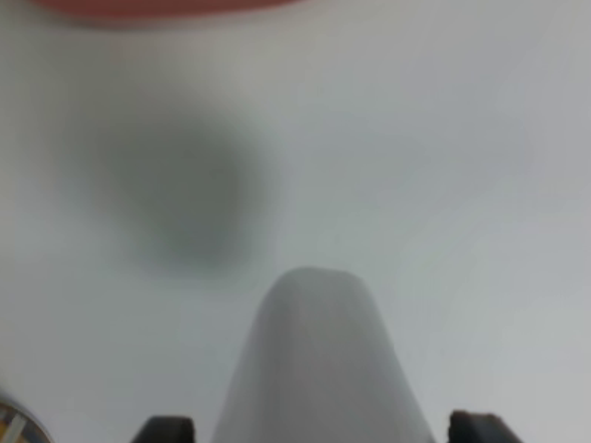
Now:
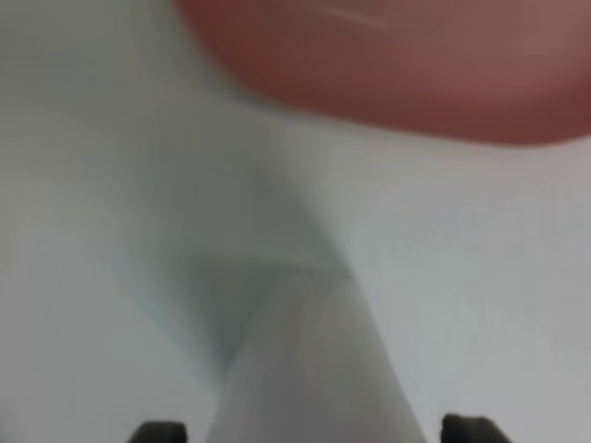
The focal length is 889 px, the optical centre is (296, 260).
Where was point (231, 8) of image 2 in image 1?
out of view
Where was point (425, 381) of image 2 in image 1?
[281, 214]
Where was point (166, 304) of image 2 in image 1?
[57, 208]
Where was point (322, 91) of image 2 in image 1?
[126, 1]
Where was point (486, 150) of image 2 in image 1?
[274, 15]
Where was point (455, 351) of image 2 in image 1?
[297, 184]
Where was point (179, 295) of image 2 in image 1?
[65, 198]
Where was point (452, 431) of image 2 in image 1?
on the gripper
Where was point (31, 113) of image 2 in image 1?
out of view
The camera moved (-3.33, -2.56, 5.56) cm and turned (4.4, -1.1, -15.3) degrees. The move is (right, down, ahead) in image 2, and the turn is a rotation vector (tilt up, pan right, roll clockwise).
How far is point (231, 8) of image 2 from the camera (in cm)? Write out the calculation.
Match in image 1: out of view, so can't triangulate
Estimated depth ≈ 21.8 cm
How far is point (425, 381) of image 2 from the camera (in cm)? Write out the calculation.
Match in image 1: (281, 214)
Lens distortion: small
Corrected for the turn = (281, 214) rotated by (-4.4, 1.1, 15.3) degrees = (301, 281)
Shift in x = 301 - 425 = -124 px
Pixels from centre = 301 - 296 = 5 px
Depth = (focal length * move right - pixels from centre * move ahead) / shift = (889 * (-3.33) - 5 * 5.56) / (-124) = (-2960.37 - 27.8) / (-124) = -2988.17 / (-124) = 24.1 cm
